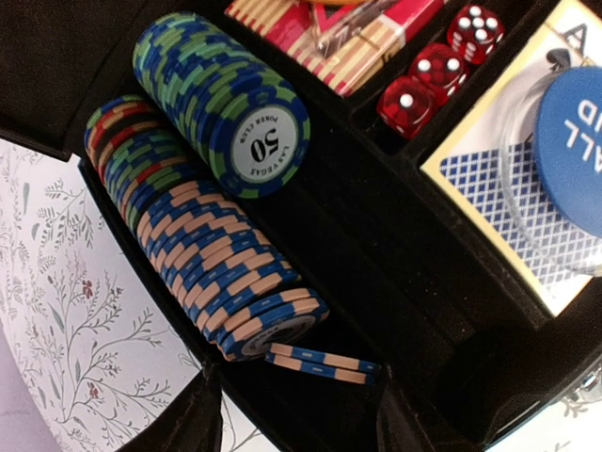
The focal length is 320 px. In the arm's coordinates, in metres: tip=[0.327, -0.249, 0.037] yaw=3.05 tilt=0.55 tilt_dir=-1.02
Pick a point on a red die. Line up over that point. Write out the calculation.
Red die: pixel (475, 32)
Where the gripper would land: (318, 358)
Error right in the picture ≈ 0.058 m
Error up in the picture ≈ 0.114 m
Picture right, in the arm's axes = (cos(yaw), sin(yaw)) = (cos(3.05), sin(3.05)) = (-0.996, 0.091)
Picture up, in the arm's axes = (-sin(yaw), cos(yaw)) = (-0.091, -0.996)
Move = error right · picture right + error up · picture up = 0.058 · (-0.996, 0.091) + 0.114 · (-0.091, -0.996) = (-0.068, -0.108) m
Goal = tip + move = (0.327, -0.249) + (-0.068, -0.108) = (0.259, -0.357) m
Length of the move = √((-0.068)² + (-0.108)²) = 0.128 m
Lined up before the move (within 0.02 m)? 0.128 ≥ 0.02, so no
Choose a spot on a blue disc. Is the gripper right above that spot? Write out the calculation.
Blue disc: pixel (569, 118)
Where the gripper would land: (318, 358)
Error right in the picture ≈ 0.077 m
Error up in the picture ≈ 0.078 m
Picture right, in the arm's axes = (cos(yaw), sin(yaw)) = (cos(3.05), sin(3.05)) = (-0.996, 0.091)
Picture up, in the arm's axes = (-sin(yaw), cos(yaw)) = (-0.091, -0.996)
Move = error right · picture right + error up · picture up = 0.077 · (-0.996, 0.091) + 0.078 · (-0.091, -0.996) = (-0.084, -0.071) m
Goal = tip + move = (0.327, -0.249) + (-0.084, -0.071) = (0.243, -0.320) m
Length of the move = √((-0.084)² + (-0.071)²) = 0.110 m
Lined up (within 0.02 m)? 0.110 ≥ 0.02, so no
